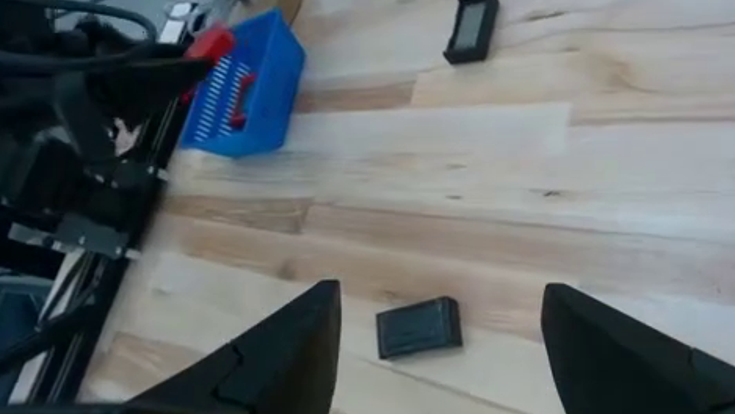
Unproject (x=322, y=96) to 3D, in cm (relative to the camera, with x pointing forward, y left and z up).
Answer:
(55.0, 4.8, 11.8)

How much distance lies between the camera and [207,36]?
0.417m

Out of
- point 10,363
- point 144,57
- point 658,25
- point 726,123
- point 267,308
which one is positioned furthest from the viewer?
point 10,363

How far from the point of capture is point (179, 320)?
0.558m

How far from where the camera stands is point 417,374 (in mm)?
367

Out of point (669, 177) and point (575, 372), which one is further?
point (669, 177)

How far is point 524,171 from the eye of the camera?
37.5 cm

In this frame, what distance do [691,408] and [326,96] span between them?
0.513 metres

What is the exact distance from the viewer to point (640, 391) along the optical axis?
0.224 feet

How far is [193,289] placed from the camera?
0.563m

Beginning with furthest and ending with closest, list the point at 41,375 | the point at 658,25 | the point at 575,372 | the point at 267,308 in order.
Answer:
the point at 41,375, the point at 267,308, the point at 658,25, the point at 575,372

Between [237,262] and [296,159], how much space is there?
4.88 inches

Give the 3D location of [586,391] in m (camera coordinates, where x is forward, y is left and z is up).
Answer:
(0.084, -0.037, -0.031)

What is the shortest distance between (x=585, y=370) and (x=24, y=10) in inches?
16.46

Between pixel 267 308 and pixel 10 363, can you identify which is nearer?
pixel 267 308

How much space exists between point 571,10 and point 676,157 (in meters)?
0.157

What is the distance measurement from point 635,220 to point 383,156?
0.224m

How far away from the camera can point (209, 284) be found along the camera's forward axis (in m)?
0.549

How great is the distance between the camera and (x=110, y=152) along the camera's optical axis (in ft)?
1.142

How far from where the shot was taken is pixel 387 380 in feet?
1.246

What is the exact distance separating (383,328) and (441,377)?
0.184 ft

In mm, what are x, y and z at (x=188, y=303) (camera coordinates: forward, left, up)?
(559, 192, -105)
